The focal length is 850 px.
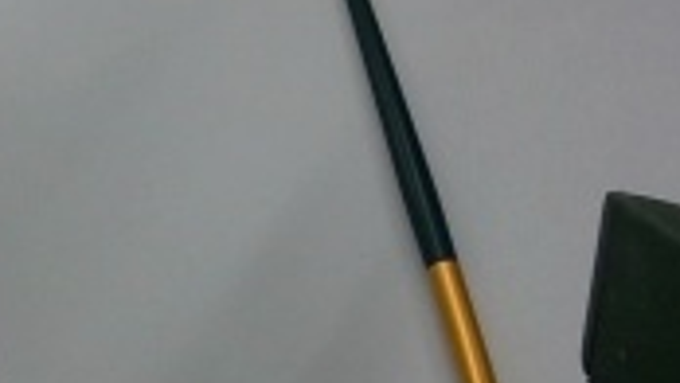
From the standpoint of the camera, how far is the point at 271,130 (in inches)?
8.40

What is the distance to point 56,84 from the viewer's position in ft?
0.71

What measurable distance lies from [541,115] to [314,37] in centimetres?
6.1

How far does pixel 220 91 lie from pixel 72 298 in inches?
2.60

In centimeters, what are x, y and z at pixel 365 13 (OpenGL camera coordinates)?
(0.6, 4.7, -22.7)

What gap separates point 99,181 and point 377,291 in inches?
2.85

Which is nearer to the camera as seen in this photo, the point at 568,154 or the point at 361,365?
the point at 361,365

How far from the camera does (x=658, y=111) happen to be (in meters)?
0.22

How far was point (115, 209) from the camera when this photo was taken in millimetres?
201

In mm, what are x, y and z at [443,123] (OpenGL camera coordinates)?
(25, 17, -218)

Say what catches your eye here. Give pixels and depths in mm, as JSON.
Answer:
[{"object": "brush", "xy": [408, 162], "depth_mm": 206}]

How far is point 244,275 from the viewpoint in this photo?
19.5 centimetres

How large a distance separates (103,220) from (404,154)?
0.07 m

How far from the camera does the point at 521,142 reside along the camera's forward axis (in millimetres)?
216

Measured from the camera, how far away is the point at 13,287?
190mm

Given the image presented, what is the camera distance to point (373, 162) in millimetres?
211

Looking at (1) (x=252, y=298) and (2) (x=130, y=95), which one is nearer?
(1) (x=252, y=298)
